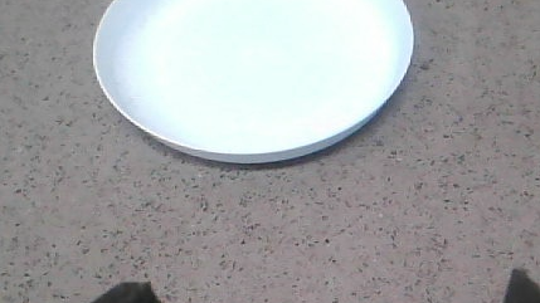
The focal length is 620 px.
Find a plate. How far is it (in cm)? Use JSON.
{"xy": [247, 52], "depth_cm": 38.3}
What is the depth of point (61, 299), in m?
0.285
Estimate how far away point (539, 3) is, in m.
0.407
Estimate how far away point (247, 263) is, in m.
0.295
